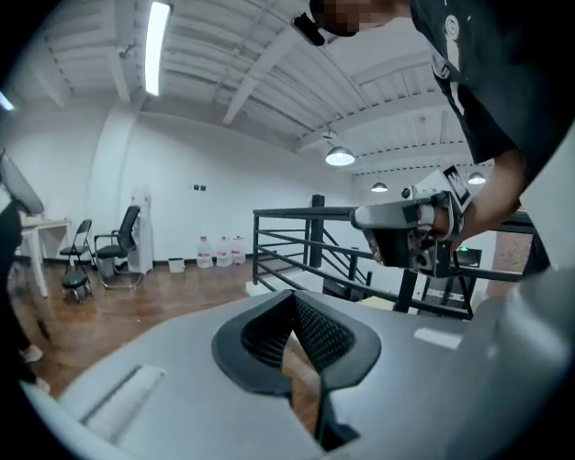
Of the point at (261, 170) and the point at (286, 191), the one in front from the camera's view is the point at (261, 170).
Relative to the camera, the point at (231, 162) sits at a depth of 7.5 feet.
The point at (175, 242) has a depth from the camera of 6.2 feet.
For the point at (259, 204) versus the point at (164, 185), closer to the camera is the point at (164, 185).
distance from the point at (164, 185) to the point at (261, 170) is roughly 5.8 feet
